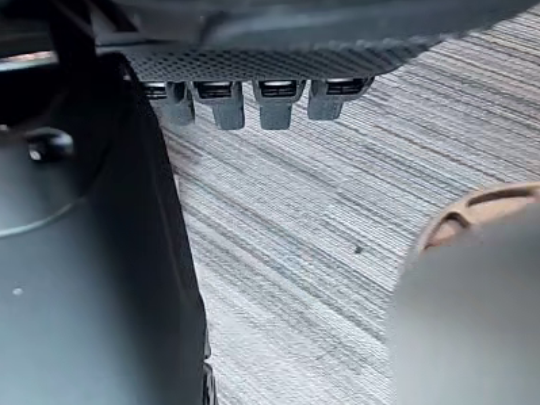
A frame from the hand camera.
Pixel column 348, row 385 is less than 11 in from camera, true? no
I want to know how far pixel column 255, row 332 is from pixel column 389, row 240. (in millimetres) Around 242 mm, point to point.
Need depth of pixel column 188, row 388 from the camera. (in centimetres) The depth is 6.1 cm.
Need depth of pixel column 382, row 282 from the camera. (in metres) That's 0.569 m.
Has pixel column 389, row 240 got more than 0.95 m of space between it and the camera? no
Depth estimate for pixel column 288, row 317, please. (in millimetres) Around 612 mm.
